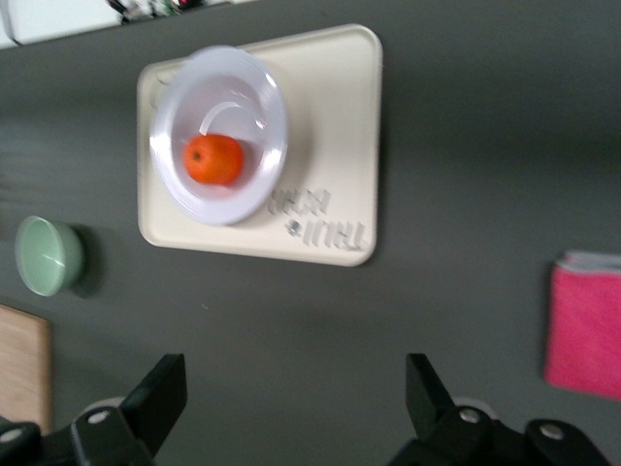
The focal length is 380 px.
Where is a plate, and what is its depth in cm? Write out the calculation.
Pixel: (262, 107)
Edges: (193, 218), (246, 52)
Apparent size = √((246 - 193)² + (218 - 52)²) = 174 px
Physical size ≈ 22.7 cm
Depth = focal length × physical size / apparent size = 380 × 22.7 / 174 = 49.6 cm
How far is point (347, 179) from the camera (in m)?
0.43
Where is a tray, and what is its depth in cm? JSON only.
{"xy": [339, 146], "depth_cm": 43.9}
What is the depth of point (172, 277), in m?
0.58
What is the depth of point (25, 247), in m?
0.68
